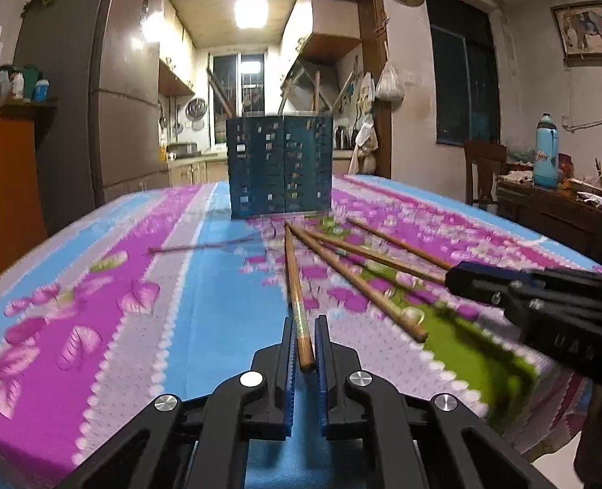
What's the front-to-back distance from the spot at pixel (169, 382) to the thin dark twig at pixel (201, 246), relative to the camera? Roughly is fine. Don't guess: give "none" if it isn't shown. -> 17 centimetres
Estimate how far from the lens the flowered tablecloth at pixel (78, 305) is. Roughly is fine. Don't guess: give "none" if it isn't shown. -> 16 centimetres
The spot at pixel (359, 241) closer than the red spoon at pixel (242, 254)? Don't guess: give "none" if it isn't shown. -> none
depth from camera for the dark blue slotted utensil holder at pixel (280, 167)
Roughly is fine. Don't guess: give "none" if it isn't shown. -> 36 centimetres
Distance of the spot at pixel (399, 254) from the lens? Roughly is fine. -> 25 centimetres
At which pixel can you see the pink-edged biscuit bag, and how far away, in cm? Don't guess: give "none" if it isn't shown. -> none
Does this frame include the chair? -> yes
